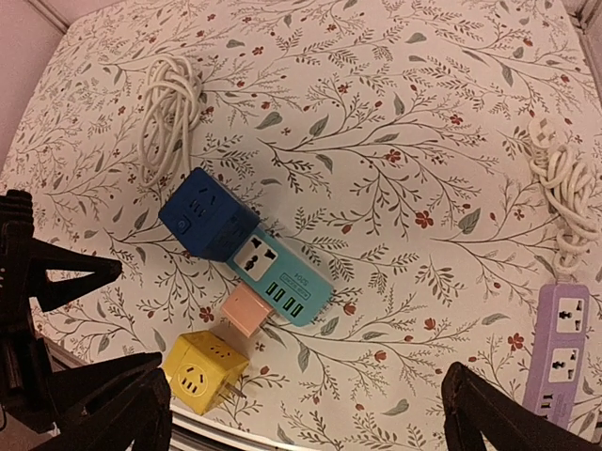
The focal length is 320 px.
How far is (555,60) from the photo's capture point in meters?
0.313

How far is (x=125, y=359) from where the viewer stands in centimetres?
15.8

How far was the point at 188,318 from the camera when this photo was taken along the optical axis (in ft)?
1.097

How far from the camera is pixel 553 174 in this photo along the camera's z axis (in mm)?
260

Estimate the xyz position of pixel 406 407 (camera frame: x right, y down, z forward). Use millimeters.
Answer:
(103, 181, 270)

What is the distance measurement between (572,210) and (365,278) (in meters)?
0.234

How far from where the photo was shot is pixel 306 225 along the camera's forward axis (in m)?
0.332

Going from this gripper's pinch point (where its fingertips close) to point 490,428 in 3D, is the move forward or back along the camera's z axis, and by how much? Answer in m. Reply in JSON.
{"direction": "back", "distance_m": 0.032}

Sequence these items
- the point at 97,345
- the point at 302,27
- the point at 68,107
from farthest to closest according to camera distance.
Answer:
the point at 68,107 > the point at 302,27 > the point at 97,345

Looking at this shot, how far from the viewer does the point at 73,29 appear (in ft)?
1.862

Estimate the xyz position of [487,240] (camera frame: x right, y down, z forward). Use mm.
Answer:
(189, 17, 290)

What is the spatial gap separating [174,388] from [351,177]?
27.7 centimetres

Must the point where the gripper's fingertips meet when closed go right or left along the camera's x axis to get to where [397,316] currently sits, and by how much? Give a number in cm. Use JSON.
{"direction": "right", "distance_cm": 9.0}

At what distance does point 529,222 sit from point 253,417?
1.178 feet

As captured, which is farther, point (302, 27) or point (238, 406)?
point (302, 27)

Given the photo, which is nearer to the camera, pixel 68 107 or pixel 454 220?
pixel 454 220

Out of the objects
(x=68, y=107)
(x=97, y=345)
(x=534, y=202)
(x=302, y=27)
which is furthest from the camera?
(x=68, y=107)

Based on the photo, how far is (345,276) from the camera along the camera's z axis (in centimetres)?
31.2

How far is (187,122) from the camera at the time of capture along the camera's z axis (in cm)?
37.7

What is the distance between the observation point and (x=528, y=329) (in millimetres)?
260

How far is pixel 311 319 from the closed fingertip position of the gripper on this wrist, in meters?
0.191

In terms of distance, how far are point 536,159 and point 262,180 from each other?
1.013 feet

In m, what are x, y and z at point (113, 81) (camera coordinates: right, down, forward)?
(-0.333, -0.250, 0.460)

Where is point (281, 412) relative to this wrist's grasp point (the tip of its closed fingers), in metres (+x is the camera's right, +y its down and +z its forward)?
(-0.023, 0.143, 0.199)

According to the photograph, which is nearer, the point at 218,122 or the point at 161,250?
the point at 161,250

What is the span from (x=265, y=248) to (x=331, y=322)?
97 mm

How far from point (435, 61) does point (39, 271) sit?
1.499ft
